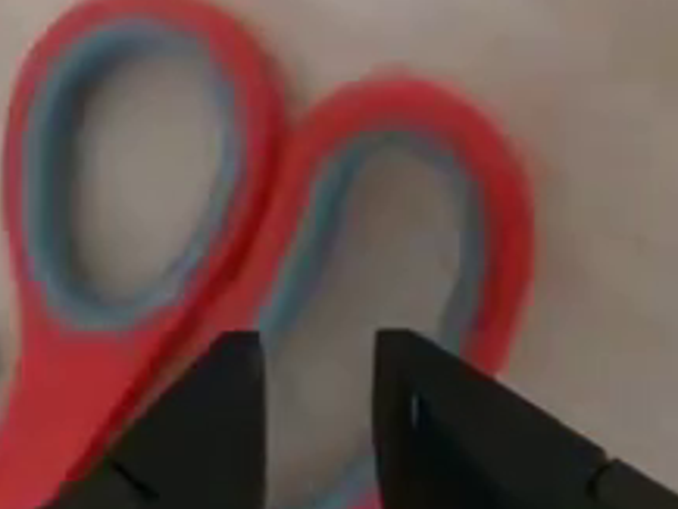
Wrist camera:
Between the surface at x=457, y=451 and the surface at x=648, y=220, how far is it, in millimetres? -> 57 mm.
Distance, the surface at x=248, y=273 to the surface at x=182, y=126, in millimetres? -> 22 mm.
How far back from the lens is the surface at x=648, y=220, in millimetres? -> 123 mm.
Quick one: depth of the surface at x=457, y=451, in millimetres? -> 77 mm.
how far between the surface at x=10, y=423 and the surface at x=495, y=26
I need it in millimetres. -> 86 mm.
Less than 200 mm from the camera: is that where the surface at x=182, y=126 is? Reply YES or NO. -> YES.
